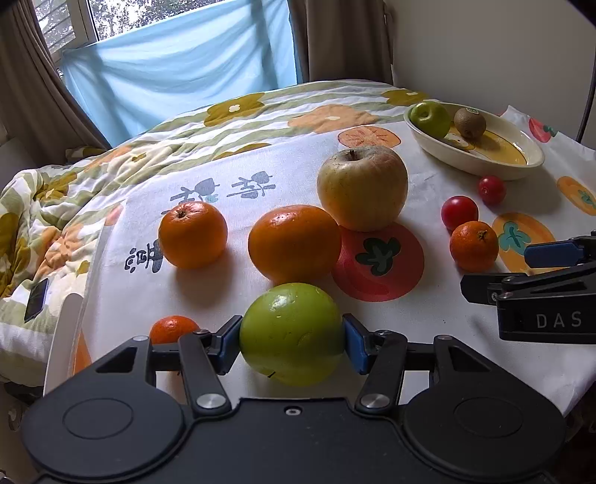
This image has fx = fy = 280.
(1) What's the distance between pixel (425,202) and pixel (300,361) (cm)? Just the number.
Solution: 19.8
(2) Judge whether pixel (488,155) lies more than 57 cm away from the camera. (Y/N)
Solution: N.
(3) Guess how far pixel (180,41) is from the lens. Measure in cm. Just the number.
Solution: 104.2
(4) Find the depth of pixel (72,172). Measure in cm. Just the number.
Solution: 88.6
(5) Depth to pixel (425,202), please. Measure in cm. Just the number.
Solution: 23.6
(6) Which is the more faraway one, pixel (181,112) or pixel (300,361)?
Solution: pixel (181,112)
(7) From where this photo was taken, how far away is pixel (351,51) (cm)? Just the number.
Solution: 119.1
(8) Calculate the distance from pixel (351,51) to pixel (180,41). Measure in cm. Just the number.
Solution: 93.4
